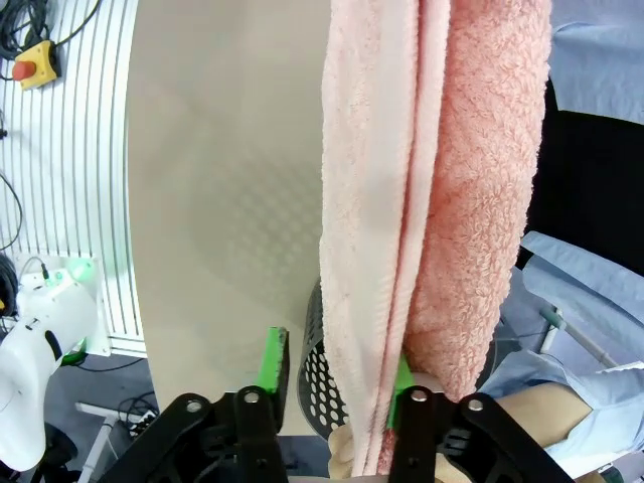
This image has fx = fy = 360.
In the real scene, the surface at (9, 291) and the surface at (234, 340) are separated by 59 cm, point to point.
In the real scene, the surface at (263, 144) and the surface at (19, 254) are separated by 64 cm, point to point.
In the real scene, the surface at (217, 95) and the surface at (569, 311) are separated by 56 cm, point to point.
